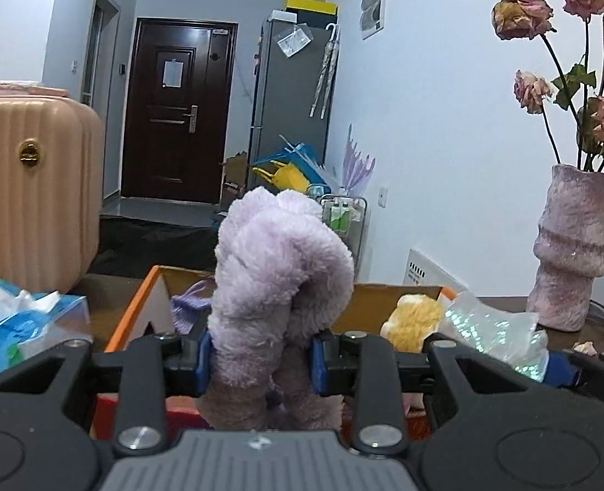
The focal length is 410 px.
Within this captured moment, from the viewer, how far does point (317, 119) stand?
293.6 centimetres

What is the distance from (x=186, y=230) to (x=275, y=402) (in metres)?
1.140

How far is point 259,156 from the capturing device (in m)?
2.947

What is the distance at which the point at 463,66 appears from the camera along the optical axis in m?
1.200

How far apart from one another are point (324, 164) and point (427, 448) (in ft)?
9.892

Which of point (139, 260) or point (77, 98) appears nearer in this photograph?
point (139, 260)

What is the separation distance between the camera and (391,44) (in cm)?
180.5

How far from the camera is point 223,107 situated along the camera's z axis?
172.59 inches

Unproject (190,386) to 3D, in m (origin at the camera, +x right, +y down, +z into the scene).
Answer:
(-0.028, 0.037, 0.099)

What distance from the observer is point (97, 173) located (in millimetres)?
470

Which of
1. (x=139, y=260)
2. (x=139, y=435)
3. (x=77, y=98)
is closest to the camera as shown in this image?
(x=139, y=435)

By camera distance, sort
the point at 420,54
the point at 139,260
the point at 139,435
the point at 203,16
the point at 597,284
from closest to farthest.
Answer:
the point at 139,435
the point at 597,284
the point at 139,260
the point at 420,54
the point at 203,16

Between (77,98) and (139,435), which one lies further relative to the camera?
(77,98)

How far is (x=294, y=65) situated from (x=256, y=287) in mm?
2979

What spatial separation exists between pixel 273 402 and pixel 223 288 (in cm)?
4.5

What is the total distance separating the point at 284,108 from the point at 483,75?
1966 millimetres

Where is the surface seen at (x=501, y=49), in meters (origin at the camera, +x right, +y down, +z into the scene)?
(0.589, -0.546, 0.990)

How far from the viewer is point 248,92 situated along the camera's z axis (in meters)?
4.369

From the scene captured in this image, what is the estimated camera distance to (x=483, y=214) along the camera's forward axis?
111.5 cm

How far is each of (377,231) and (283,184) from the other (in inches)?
35.57

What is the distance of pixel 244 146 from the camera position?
14.890ft

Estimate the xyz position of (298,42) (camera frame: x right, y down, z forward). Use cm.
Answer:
(-0.5, -146.6, 273.7)

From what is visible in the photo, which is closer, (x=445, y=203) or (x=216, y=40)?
(x=445, y=203)
